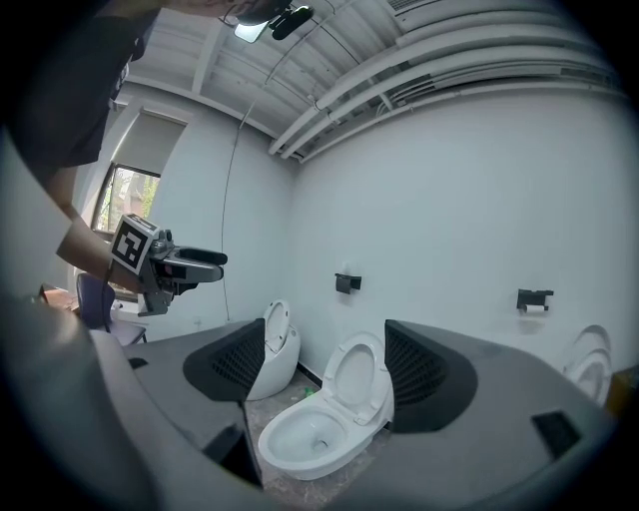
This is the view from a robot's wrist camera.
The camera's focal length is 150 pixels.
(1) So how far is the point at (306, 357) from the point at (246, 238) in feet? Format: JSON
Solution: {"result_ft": 5.0}
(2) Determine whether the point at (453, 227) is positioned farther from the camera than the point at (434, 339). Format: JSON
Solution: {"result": true}
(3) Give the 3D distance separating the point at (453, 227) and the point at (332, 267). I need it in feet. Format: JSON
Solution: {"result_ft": 3.2}
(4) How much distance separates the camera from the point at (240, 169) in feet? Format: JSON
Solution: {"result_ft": 5.4}
